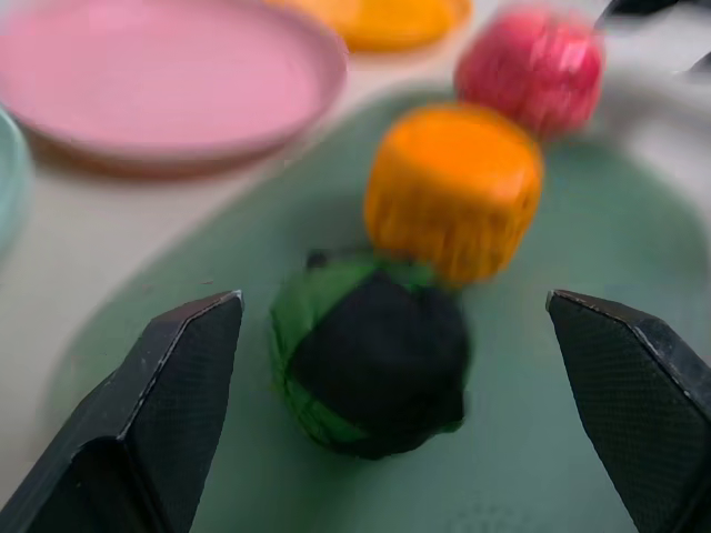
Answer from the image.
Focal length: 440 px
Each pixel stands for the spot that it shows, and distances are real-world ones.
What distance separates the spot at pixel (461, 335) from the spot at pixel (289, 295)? About 5.0cm.
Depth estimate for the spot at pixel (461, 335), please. About 12.1cm.
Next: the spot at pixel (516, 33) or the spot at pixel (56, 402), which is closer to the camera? The spot at pixel (56, 402).
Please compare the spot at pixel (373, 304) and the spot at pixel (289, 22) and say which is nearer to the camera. The spot at pixel (373, 304).
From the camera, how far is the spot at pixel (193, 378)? About 7.3cm.
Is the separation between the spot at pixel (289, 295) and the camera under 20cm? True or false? True.
